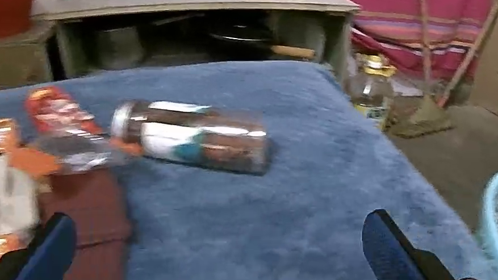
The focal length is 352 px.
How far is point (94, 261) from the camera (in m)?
0.23
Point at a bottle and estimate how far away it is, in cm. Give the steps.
Pixel: (195, 137)
Opposite edges: (110, 121), (270, 148)
Size in the image = sqrt((270 - 110)^2 + (148 - 121)^2) = 162 px
Actual size: about 16.0 cm
Depth = focal length * actual size / size in the image = 352 * 16.0 / 162 = 34.8 cm
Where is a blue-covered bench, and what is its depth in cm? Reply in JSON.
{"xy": [331, 154], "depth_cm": 35.1}
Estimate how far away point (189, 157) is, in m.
0.33
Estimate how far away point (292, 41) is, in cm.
95.7
